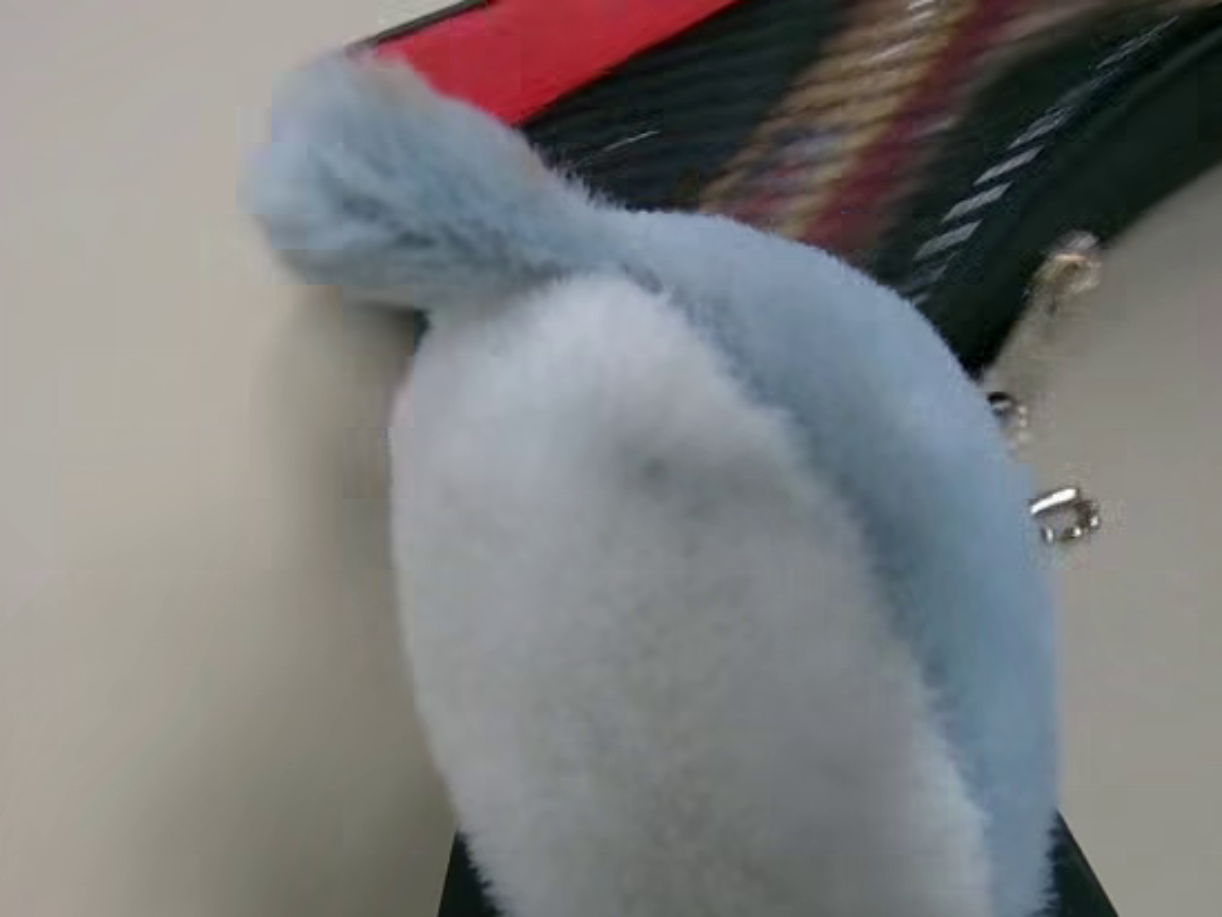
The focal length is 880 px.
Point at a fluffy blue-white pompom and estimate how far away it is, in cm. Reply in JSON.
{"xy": [695, 668], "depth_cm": 6.9}
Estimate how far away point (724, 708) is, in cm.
6.9
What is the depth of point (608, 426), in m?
0.07
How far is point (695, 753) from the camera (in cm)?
6.9
